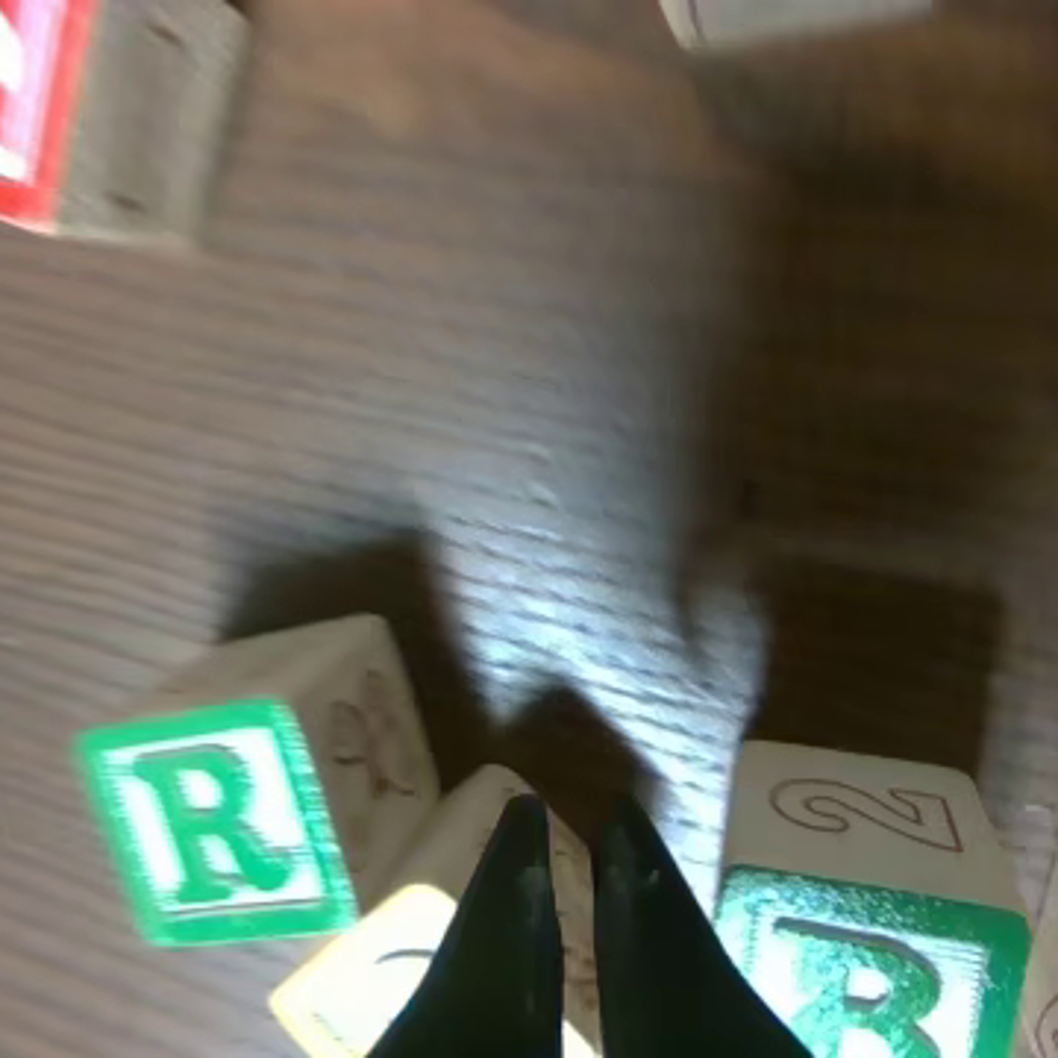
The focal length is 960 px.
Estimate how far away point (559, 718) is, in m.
0.13
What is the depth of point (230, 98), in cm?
12.3
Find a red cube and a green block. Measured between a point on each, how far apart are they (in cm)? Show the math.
Red cube: pixel (36, 107), depth: about 9.6 cm
Green block: pixel (198, 777), depth: about 11.1 cm
Difference in the image plane: about 7.3 cm
Depth difference = 11.1 - 9.6 = 1.5 cm
Straight-line distance = sqrt(difference in the image plane^2 + depth difference^2) = sqrt(7.3^2 + 1.5^2) = 7.5 cm
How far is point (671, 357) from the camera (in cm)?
11.7
